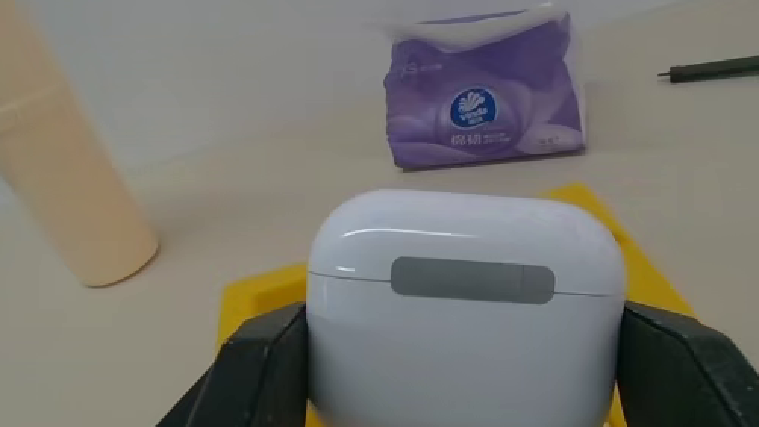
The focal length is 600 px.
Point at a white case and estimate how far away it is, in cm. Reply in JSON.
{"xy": [465, 312], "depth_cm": 8.9}
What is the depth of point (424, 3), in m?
0.45
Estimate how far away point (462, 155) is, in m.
0.34
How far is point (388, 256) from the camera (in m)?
0.09
